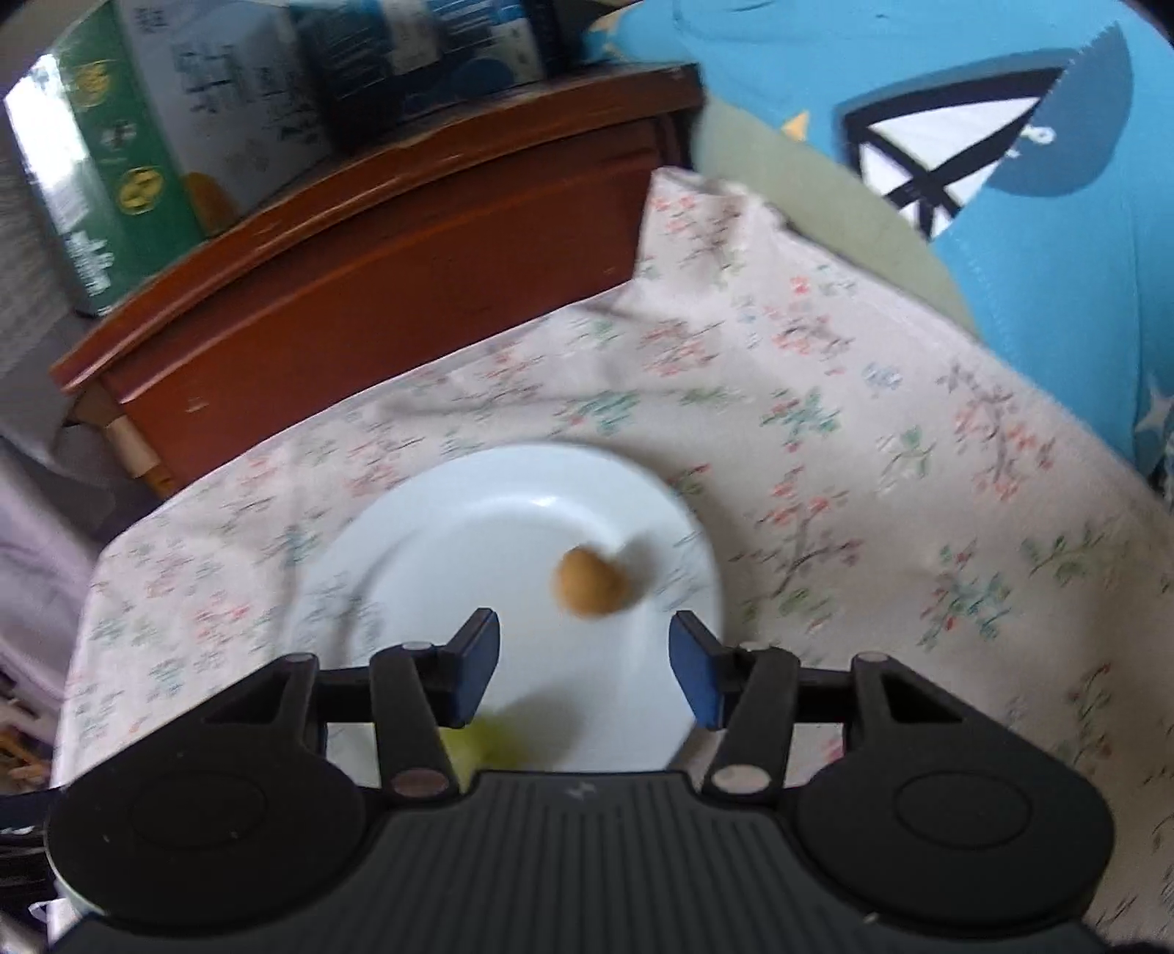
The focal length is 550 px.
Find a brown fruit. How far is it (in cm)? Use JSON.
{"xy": [591, 582], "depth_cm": 21.0}
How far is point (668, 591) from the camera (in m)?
0.213
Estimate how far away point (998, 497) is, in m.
0.159
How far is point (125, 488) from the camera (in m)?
0.466
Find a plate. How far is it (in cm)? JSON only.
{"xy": [456, 529], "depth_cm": 27.2}
